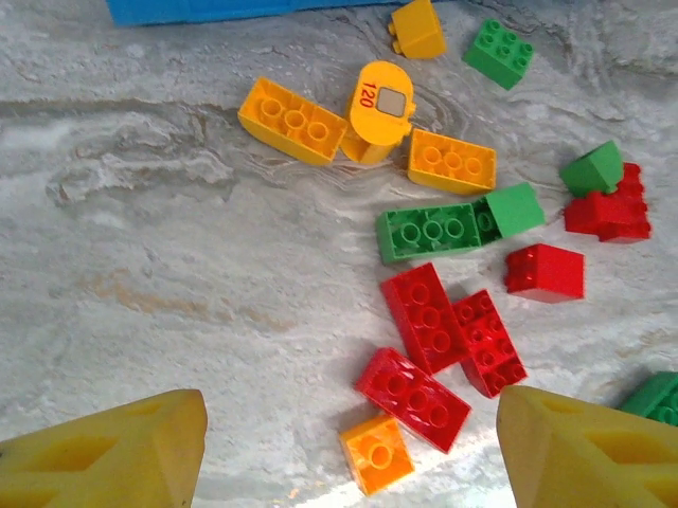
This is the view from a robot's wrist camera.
From the camera's view, the space between the orange lego at (277,115) and the small green lego at (410,233) lies on which side of the small green lego at (410,233), left or right?
left

Cropping in from just one edge, from which edge, bottom or top, would the orange lego at (277,115) survive longer than the small green lego at (410,233)?
bottom

The arm must reach the orange lego at (277,115), starting from the small green lego at (410,233); which direction across the image is that, left or right?
left

Which side of the photo, bottom or top, should a crop start from so that the orange lego at (277,115) disappears before the small green lego at (410,233)?
top

If the small green plastic brick at (498,53) slid a bit rightward in the camera's view, would the room between it and the gripper become larger or smaller?
larger

In a 1x2 grid whose cells are indexed by increasing x, which cell contains the small green plastic brick at (498,53), column 1 or column 0?
column 1

